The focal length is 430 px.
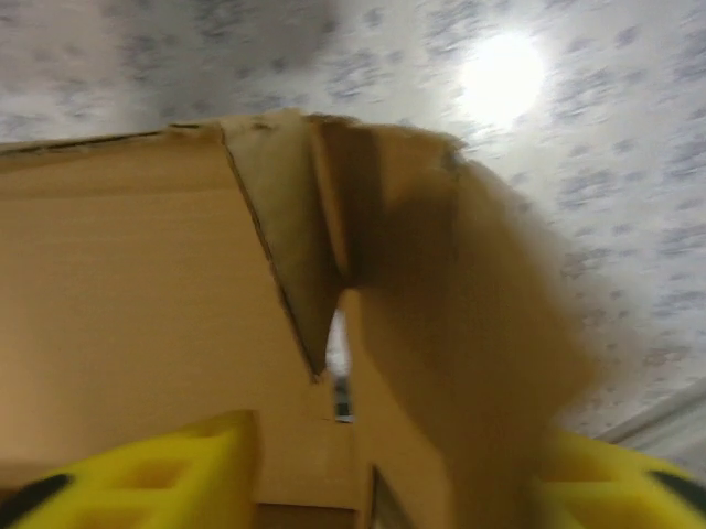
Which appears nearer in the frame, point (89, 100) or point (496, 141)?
point (496, 141)

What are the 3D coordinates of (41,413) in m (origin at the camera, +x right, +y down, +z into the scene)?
(-0.124, 0.059, 0.169)

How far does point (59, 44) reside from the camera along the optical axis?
372mm

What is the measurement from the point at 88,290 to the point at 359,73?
28.7 centimetres

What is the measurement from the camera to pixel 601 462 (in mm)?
67

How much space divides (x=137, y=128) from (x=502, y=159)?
0.347m

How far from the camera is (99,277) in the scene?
0.445 feet

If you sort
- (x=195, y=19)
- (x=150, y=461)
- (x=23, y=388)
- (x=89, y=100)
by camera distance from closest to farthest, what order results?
1. (x=150, y=461)
2. (x=23, y=388)
3. (x=195, y=19)
4. (x=89, y=100)

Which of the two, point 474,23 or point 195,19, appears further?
point 195,19

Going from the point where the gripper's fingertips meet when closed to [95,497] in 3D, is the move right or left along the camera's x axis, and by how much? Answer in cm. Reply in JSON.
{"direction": "left", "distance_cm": 3.7}

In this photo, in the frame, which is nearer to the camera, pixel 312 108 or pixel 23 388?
pixel 23 388

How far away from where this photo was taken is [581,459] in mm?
71

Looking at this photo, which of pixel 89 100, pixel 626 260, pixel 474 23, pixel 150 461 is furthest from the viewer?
pixel 626 260

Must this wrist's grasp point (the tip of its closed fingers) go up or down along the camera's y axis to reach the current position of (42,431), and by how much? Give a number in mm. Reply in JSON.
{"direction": "down", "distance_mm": 33}

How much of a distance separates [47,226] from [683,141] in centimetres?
43.6

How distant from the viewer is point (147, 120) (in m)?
0.408

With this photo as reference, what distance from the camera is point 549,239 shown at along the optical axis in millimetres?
430

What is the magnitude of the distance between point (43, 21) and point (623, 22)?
18.15 inches

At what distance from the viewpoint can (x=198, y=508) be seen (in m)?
0.061

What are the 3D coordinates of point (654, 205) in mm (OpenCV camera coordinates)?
(274, -54, 390)

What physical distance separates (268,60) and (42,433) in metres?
0.306

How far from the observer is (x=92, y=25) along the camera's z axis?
0.358 m

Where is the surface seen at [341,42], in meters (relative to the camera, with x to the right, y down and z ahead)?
(-0.010, -0.177, 0.341)

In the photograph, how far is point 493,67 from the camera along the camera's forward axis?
33.7 centimetres

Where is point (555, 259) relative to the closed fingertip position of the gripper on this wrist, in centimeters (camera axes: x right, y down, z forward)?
(20.7, -4.1, 35.0)

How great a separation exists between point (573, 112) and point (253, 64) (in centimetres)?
26.8

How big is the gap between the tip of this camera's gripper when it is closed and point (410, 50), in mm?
321
